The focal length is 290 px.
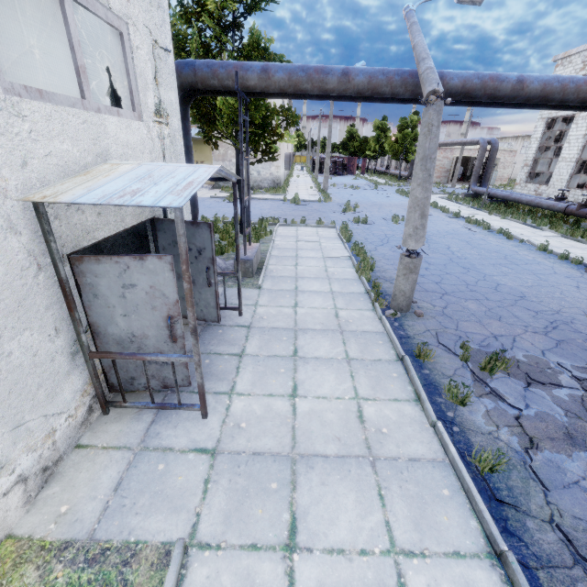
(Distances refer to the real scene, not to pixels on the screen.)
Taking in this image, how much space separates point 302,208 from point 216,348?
16438 millimetres

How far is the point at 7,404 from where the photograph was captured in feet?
9.31

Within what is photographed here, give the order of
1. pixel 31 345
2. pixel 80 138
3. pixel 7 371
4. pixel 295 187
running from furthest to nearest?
pixel 295 187, pixel 80 138, pixel 31 345, pixel 7 371

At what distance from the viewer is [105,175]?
11.6ft

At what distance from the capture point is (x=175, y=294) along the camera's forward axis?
12.9 ft

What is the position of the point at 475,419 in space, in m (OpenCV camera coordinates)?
(2.72, 1.89, 4.39)

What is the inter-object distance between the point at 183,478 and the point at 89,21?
8.38 meters

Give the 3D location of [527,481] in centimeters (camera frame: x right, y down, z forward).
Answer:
(285, 228, 357)

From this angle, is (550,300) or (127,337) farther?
(550,300)

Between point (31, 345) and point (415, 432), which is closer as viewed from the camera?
point (31, 345)

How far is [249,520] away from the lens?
3080 millimetres

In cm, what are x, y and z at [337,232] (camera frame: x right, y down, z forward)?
(215, -301, 1451)

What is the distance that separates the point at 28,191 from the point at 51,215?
339 millimetres

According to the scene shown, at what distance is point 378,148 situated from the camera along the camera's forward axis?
185ft

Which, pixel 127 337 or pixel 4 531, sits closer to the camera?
pixel 4 531

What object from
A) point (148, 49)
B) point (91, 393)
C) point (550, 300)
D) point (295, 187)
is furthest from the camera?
point (295, 187)

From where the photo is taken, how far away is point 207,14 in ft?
32.2

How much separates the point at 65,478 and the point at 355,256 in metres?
9.97

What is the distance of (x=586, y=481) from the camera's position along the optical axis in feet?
11.8

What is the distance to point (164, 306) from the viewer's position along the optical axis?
3.99 meters

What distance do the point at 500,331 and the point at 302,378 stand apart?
4878mm

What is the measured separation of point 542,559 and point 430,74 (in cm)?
796

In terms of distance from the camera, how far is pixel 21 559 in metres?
2.72
